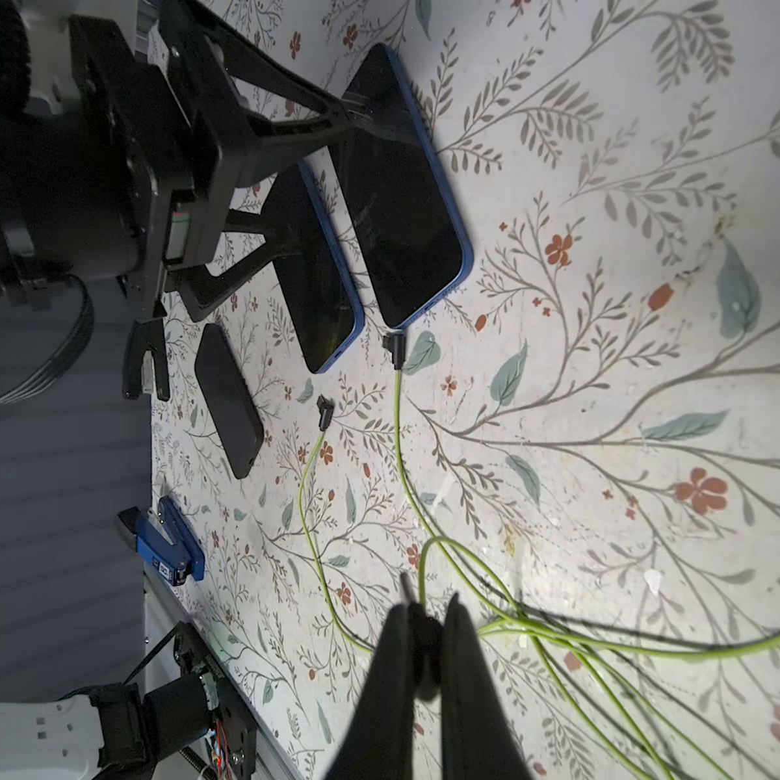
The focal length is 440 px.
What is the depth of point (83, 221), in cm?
15.4
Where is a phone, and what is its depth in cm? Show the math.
Pixel: (394, 185)
Opposite edges: (358, 69), (433, 304)
Size in pixels = √((433 − 358)² + (304 − 69)²) = 247 px
Real size ≈ 14.7 cm
Distance = focal length × real size / size in pixels = 440 × 14.7 / 247 = 26.2 cm
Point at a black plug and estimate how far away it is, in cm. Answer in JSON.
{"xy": [394, 339], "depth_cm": 26.1}
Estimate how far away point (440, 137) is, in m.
0.238
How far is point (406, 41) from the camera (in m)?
0.251
